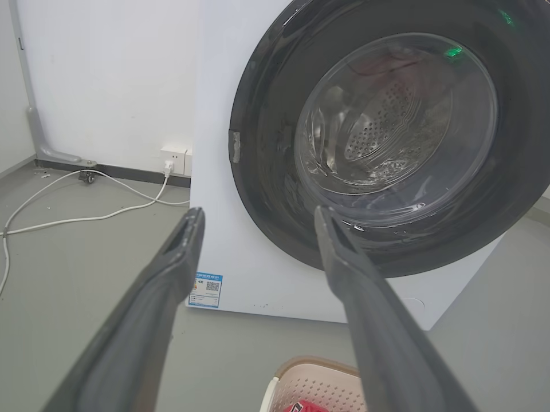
(1) Estimate the distance between the camera and point (321,41). Answer in cm.
Solution: 35.0 cm
(2) Estimate the distance between the camera and point (371,147). Answer in cm.
Solution: 49.1 cm
(3) Estimate the distance between the camera and point (320,103). Answer in cm.
Solution: 42.7 cm
(4) Estimate the distance between the camera and point (322,90). Answer in cm.
Solution: 41.2 cm
(5) Estimate the distance between the camera and point (388,143). Answer in cm.
Solution: 48.8 cm
